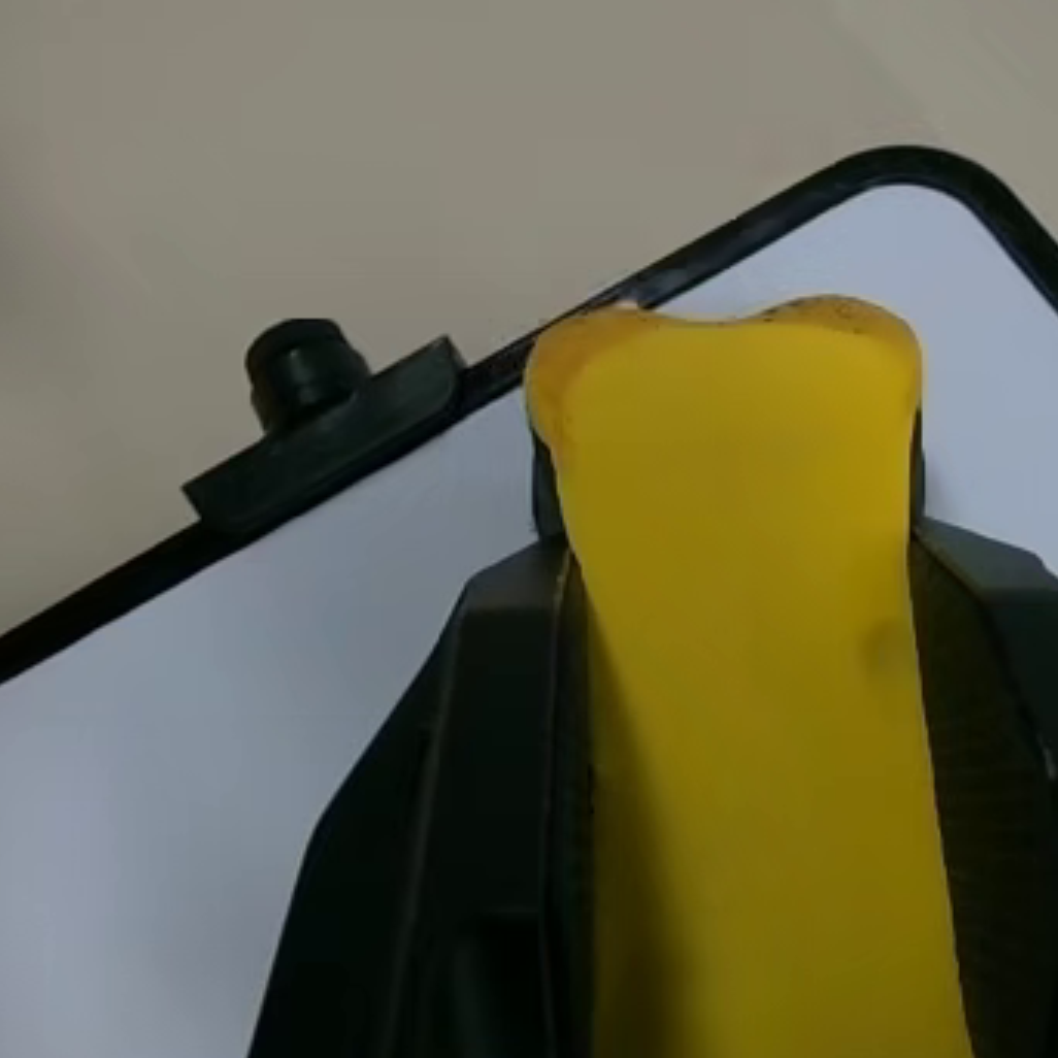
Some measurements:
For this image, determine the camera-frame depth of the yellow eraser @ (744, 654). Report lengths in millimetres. Approx. 94 mm.
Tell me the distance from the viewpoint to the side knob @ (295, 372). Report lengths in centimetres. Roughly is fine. Approx. 13 cm.
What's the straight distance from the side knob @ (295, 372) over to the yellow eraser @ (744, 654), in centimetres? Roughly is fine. Approx. 6 cm.
